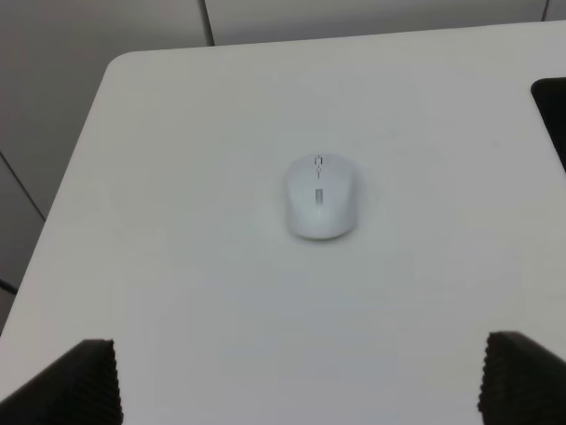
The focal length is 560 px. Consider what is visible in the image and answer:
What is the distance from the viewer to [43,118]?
732 mm

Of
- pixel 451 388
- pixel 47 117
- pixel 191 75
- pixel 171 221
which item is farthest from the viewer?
pixel 47 117

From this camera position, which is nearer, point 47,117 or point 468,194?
point 468,194

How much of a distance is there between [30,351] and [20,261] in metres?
0.553

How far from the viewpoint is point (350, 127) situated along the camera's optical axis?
1.704 ft

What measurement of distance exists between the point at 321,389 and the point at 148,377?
11.4 centimetres

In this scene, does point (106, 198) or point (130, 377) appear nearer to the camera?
point (130, 377)

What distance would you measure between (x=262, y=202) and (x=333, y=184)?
0.061 m

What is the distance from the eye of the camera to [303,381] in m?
0.366

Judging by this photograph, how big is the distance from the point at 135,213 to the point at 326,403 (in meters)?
0.219

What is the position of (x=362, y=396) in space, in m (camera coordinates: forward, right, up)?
(0.357, 0.050, -0.116)

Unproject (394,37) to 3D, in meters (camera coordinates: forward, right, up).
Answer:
(0.605, 0.118, 0.186)

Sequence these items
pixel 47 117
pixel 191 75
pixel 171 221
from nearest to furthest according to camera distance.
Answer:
1. pixel 171 221
2. pixel 191 75
3. pixel 47 117

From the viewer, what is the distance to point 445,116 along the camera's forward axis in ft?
1.717

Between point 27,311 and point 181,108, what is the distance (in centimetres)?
23.7

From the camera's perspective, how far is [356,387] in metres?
0.361

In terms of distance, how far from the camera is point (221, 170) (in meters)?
0.493

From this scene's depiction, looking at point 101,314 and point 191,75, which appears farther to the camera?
point 191,75

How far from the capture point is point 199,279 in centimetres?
42.1

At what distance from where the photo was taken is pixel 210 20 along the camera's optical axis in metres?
0.636

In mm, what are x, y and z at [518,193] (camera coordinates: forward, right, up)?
(458, 189, 15)

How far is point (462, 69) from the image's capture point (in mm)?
566

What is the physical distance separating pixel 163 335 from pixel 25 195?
54.2 cm
